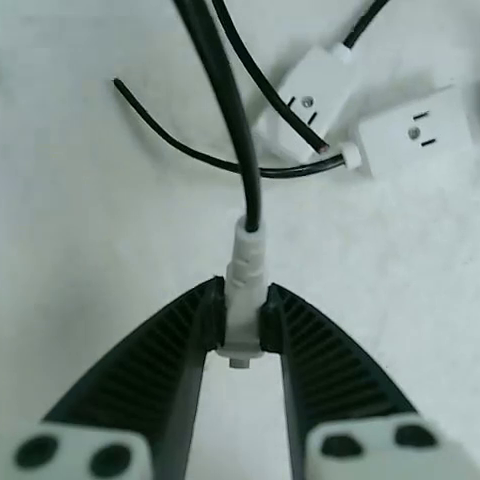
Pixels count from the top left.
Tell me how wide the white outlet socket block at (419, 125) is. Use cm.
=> 2.5 cm
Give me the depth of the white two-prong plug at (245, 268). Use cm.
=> 12.3 cm
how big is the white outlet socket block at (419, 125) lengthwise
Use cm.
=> 4.9 cm
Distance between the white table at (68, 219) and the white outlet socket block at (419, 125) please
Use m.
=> 0.179 m
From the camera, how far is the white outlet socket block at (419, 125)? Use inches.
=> 8.2 in
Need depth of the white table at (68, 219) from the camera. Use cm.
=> 23.6 cm
